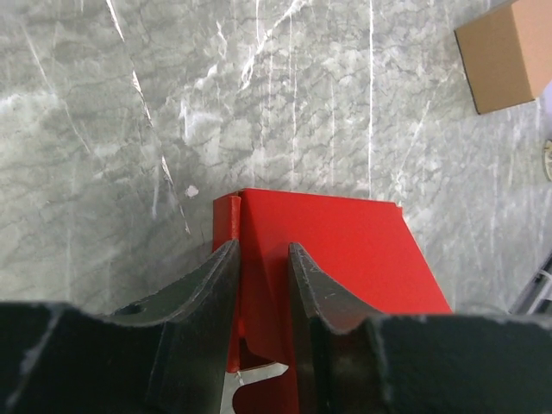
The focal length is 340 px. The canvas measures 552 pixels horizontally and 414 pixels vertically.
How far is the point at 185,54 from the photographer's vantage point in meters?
0.170

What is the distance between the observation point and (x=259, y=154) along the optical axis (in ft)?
0.638

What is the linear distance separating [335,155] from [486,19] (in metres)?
0.231

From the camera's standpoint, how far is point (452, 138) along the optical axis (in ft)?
1.085

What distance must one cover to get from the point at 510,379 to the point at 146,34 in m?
0.182

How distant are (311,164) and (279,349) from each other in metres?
0.125

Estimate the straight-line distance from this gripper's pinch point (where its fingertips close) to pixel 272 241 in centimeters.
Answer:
0.6

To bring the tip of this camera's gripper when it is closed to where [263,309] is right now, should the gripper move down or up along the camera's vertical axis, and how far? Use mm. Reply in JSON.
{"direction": "down", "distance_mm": 24}

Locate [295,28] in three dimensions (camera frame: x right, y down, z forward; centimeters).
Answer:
(1.3, -11.5, 21.4)

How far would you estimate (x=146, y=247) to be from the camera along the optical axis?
0.156 metres

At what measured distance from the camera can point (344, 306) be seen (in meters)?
0.079

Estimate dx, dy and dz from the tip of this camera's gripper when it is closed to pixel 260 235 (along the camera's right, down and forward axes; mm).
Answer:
(-1, -6, 1)

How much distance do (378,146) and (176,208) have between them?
16.7cm

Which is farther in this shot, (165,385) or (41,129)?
(41,129)

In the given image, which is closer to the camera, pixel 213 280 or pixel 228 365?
pixel 213 280

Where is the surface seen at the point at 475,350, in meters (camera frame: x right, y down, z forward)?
(0.019, 0.013, 0.031)

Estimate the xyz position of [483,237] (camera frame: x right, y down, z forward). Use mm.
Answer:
(228, 31, 365)

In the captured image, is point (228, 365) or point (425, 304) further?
point (425, 304)

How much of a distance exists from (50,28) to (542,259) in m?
0.606

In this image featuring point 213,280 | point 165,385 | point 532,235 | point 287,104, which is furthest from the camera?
point 532,235

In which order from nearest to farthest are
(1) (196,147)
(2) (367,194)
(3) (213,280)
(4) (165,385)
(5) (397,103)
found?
1. (4) (165,385)
2. (3) (213,280)
3. (1) (196,147)
4. (2) (367,194)
5. (5) (397,103)

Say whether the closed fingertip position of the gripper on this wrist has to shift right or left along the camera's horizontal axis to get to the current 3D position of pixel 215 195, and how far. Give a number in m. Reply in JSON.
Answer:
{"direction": "left", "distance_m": 0.025}

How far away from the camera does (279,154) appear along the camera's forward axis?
20.3 cm

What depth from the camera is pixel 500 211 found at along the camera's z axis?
396mm

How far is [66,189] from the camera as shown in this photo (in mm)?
138

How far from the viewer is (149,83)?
0.522 ft

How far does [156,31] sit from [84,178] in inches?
3.10
